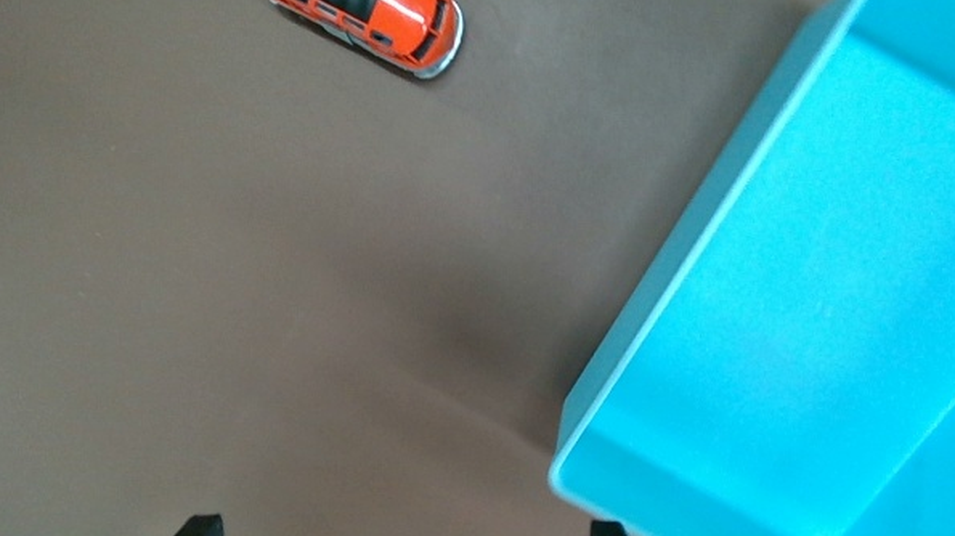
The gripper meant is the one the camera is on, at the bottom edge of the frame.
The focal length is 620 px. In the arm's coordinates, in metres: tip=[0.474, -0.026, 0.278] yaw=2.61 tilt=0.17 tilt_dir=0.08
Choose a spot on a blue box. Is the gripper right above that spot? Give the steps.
Blue box: pixel (769, 389)
Spot straight below the gripper: (488, 310)
Gap right in the image: about 0.193 m
Gap up in the image: about -0.052 m
Image right, in the arm's axes = (cos(yaw), sin(yaw)) = (cos(2.61), sin(2.61)) = (-0.862, 0.507)
Image up, in the arm's axes = (-sin(yaw), cos(yaw)) = (-0.507, -0.862)
Move = gap right * image right + gap up * image up = 0.193 * (-0.862, 0.507) + (-0.052) * (-0.507, -0.862) = (-0.140, 0.143) m
Target = tip + move = (0.474, -0.026) + (-0.140, 0.143) = (0.334, 0.117) m
Length of the move = sqrt((-0.140)^2 + 0.143^2) = 0.200 m
Lined up (within 0.02 m)? 0.200 >= 0.02, so no
